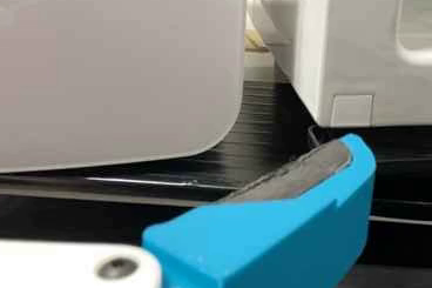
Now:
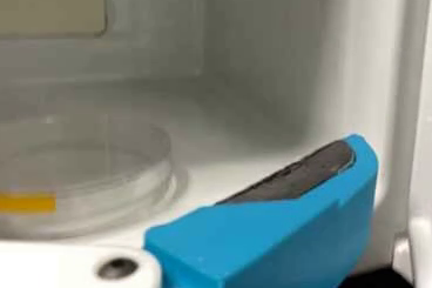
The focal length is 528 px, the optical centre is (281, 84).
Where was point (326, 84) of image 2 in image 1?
out of view
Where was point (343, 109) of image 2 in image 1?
out of view
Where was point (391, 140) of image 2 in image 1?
out of view
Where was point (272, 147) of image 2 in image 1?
out of view
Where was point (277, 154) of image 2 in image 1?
out of view
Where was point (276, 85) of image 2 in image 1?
out of view
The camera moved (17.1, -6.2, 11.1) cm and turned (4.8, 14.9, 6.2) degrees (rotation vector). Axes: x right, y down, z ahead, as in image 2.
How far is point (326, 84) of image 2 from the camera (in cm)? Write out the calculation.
Same point in image 1: out of view, so can't triangulate
Estimated depth: about 27.0 cm
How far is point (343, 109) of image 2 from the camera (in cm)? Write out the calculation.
Same point in image 1: out of view, so can't triangulate
Estimated depth: about 25.6 cm
